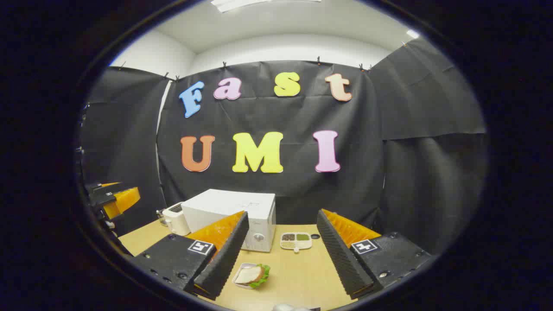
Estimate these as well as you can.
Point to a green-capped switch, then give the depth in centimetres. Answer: no green-capped switch in this image
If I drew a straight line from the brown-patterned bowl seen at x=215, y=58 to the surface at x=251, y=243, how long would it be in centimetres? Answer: not visible
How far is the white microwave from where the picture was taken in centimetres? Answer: about 52.0cm
